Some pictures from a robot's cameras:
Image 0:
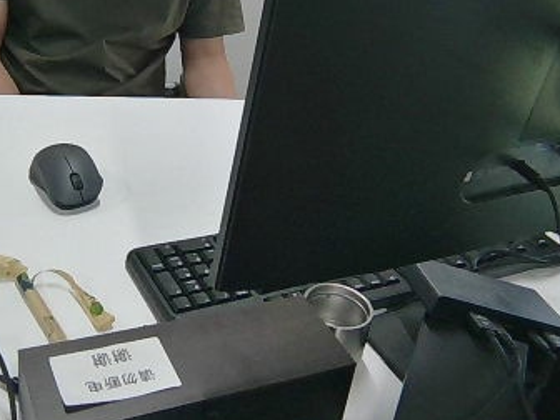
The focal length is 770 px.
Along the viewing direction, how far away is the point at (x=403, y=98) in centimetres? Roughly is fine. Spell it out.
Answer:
forty-seven centimetres
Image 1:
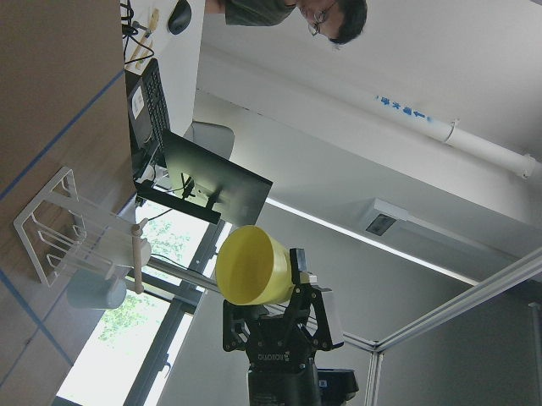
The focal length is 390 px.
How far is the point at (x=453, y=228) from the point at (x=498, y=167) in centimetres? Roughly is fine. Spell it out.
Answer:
forty-nine centimetres
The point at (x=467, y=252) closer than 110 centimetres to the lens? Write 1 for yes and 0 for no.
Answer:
0
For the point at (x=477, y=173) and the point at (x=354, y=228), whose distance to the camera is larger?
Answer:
the point at (x=354, y=228)
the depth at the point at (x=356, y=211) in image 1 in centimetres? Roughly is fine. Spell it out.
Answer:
two hundred eighty-three centimetres
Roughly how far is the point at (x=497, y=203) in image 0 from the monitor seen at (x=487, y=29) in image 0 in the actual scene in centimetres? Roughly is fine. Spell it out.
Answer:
sixteen centimetres
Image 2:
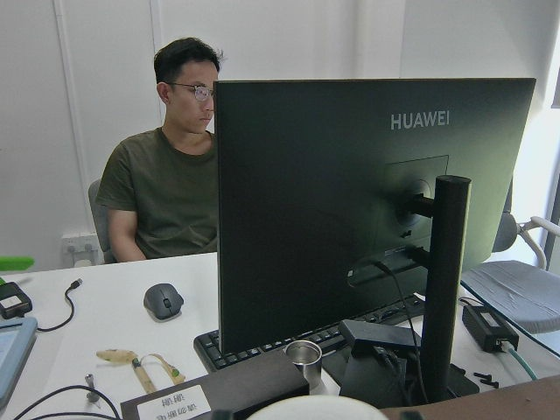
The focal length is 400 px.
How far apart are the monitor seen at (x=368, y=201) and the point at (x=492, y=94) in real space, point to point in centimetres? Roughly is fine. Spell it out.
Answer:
twenty-five centimetres
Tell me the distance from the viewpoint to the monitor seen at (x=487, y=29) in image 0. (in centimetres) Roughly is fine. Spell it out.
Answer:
forty-seven centimetres
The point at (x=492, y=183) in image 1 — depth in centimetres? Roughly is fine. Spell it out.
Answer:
two hundred thirty-five centimetres
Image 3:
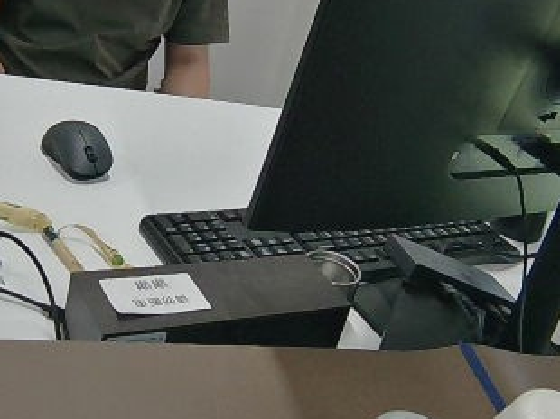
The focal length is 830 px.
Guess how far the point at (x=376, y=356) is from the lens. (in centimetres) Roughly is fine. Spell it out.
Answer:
sixty centimetres
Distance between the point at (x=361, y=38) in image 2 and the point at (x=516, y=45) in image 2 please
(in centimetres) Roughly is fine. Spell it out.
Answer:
sixty-six centimetres
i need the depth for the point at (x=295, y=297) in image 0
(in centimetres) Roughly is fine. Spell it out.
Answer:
sixty-two centimetres
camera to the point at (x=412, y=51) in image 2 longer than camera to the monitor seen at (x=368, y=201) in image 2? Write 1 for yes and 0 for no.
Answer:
1
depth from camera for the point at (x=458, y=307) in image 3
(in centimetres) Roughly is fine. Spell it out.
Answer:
eighty-two centimetres
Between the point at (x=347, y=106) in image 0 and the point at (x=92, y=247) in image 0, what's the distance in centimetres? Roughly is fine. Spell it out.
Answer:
thirty-eight centimetres
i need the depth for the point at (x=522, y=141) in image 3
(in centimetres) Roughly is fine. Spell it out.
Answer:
seventy-five centimetres
